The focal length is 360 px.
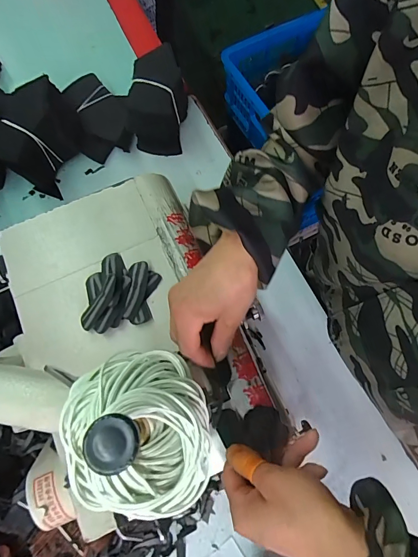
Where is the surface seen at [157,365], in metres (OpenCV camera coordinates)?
(-0.028, 0.047, 0.201)

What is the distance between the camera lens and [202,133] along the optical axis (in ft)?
2.10

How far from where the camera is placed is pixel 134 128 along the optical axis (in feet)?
1.95

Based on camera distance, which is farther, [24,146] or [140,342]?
[24,146]

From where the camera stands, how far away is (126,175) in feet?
2.06

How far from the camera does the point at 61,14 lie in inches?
27.77

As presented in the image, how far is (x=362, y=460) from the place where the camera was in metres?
0.48

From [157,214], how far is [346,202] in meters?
0.22

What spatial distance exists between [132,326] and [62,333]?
75 millimetres

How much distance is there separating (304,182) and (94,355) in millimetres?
271

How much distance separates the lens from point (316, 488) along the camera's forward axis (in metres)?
0.28

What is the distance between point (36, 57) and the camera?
70.9cm

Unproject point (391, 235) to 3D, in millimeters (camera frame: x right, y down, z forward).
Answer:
(142, -33, 270)

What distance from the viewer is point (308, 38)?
0.94 meters

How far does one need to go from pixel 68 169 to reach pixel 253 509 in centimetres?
56.4

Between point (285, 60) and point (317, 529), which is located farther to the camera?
point (285, 60)

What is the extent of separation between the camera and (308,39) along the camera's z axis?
0.95 metres

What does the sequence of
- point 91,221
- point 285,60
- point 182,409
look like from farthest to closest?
point 285,60 > point 91,221 > point 182,409

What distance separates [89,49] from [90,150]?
274 mm

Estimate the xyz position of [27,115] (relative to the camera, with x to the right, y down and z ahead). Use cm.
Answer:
(-26.6, -23.9, 52.1)

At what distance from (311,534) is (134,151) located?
58.1 centimetres

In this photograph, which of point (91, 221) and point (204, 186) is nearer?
point (91, 221)

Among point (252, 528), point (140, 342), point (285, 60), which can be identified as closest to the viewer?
point (252, 528)
